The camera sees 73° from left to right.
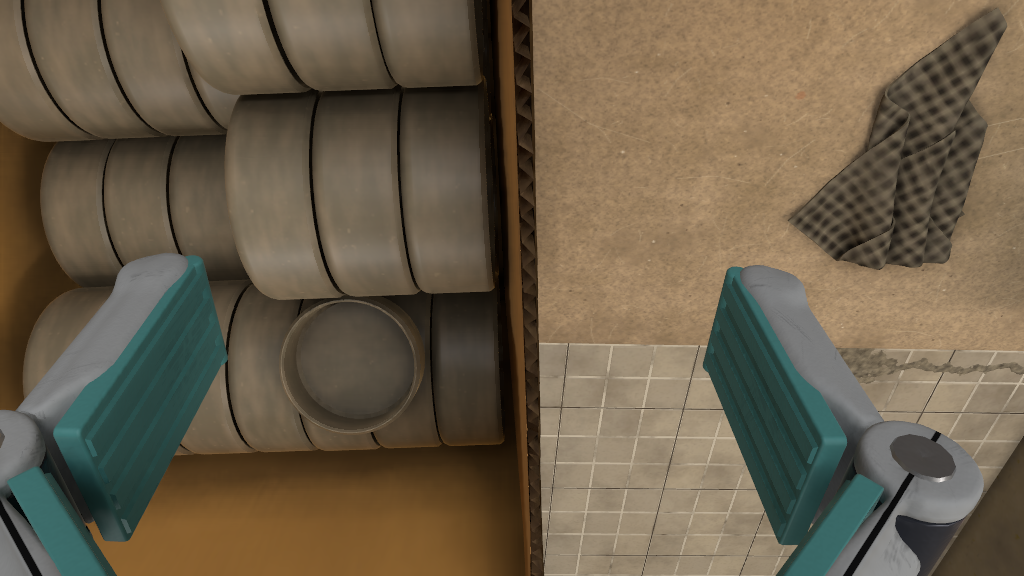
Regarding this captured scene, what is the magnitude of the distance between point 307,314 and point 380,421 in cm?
7.5

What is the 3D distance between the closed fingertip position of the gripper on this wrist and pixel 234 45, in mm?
219

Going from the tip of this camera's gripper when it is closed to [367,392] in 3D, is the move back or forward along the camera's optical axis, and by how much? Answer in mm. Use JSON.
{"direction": "forward", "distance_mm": 292}

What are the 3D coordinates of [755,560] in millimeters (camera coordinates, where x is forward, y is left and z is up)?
(2175, -762, -852)

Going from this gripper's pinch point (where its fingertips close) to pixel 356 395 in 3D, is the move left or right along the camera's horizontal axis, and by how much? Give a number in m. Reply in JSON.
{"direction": "left", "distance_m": 0.087}

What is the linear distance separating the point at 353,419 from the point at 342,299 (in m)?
0.08

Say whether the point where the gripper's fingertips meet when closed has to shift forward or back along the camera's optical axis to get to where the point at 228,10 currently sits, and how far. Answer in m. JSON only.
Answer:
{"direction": "forward", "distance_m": 0.145}

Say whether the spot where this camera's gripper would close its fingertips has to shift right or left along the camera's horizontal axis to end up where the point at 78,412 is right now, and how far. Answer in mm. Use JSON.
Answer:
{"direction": "left", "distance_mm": 50}

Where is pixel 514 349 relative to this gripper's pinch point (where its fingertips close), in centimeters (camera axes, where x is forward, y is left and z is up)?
(27.6, -1.0, -3.2)

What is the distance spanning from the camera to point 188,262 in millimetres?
125

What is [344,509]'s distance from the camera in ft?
1.52

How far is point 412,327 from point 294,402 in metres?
0.08

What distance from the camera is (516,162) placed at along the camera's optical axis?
20.6 centimetres

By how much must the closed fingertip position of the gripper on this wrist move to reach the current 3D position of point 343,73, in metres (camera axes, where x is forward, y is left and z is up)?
(0.177, 0.067, 0.101)

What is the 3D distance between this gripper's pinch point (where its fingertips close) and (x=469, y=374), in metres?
0.30

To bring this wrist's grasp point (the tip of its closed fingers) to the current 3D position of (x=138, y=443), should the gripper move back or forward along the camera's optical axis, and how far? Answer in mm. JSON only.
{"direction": "back", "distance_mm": 30}

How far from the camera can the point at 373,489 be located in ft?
1.56

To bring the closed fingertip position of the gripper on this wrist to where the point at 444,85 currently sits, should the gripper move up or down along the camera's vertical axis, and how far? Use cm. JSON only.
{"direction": "up", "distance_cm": 10.2}

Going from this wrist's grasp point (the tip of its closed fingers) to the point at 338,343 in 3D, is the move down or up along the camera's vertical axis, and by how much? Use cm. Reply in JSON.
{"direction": "down", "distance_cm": 3.0}

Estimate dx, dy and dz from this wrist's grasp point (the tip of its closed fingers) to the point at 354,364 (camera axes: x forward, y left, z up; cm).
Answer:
(29.0, 8.8, -4.3)
